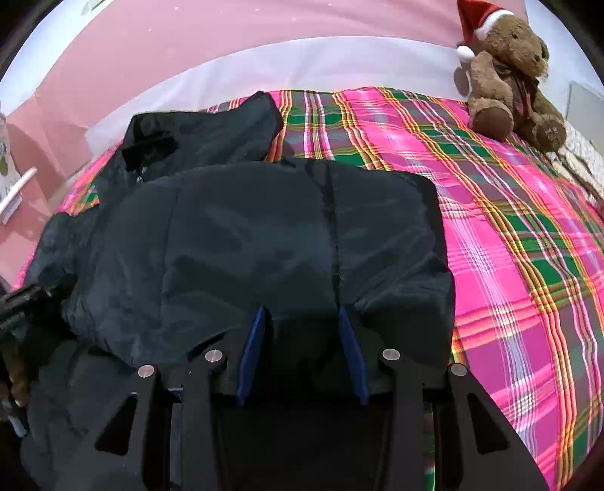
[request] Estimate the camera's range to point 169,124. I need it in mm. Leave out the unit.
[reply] 329
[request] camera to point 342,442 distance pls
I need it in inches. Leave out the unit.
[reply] 3.0
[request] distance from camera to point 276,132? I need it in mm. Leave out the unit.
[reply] 229
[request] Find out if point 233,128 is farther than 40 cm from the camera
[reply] No.
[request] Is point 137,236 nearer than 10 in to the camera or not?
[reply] Yes.
